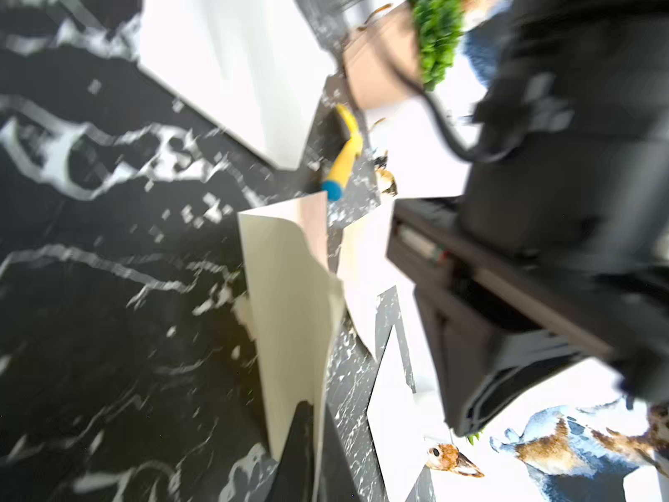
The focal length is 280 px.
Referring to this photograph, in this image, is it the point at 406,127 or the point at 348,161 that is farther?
the point at 406,127

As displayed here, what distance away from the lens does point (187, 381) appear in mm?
122

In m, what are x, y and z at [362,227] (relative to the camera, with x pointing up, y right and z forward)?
(0.028, 0.035, 0.367)

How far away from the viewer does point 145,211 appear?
0.116 metres

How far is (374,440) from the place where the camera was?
34.0 centimetres

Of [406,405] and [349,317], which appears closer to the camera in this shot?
[349,317]

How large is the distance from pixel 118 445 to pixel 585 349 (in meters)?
0.154

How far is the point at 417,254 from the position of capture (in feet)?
0.418

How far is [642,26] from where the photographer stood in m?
0.069

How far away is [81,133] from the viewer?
3.84 inches

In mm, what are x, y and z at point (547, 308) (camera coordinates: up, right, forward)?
(-17, 65, 91)

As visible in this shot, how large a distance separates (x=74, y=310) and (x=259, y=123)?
0.538ft

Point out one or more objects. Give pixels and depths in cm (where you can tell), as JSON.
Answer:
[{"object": "sheet", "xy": [285, 305]}, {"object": "white envelope", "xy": [229, 65], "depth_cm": 18.3}]

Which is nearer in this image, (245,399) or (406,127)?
(245,399)

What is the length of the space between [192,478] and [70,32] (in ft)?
0.574

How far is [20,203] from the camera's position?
0.260ft

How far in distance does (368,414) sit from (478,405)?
0.255 metres

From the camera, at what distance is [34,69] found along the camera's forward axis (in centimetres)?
8.7
